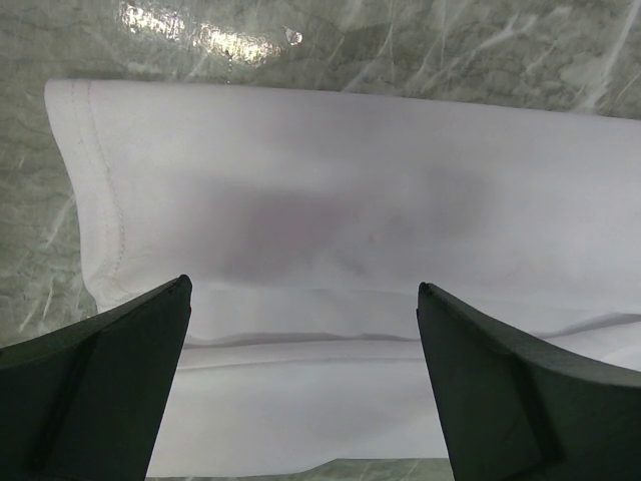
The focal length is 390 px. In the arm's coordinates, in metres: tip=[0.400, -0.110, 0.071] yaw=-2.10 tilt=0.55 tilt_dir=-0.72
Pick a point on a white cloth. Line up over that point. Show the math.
White cloth: pixel (305, 207)
Spot straight below the gripper: (296, 239)
Error right in the image ≈ 0.005 m
Error up in the image ≈ 0.017 m
Image right, in the arm's axes = (cos(yaw), sin(yaw)) = (cos(-2.10), sin(-2.10)) = (-0.505, -0.863)
Image up, in the arm's axes = (-sin(yaw), cos(yaw)) = (0.863, -0.505)
Move = error right × image right + error up × image up = 0.005 × (-0.505, -0.863) + 0.017 × (0.863, -0.505) = (0.012, -0.013) m
New position = tip + move = (0.400, -0.110) + (0.012, -0.013) = (0.412, -0.123) m
Length of the move = √(0.012² + (-0.013)²) = 0.018 m
Already lined up (within 0.02 m)? 0.018 < 0.02, so yes
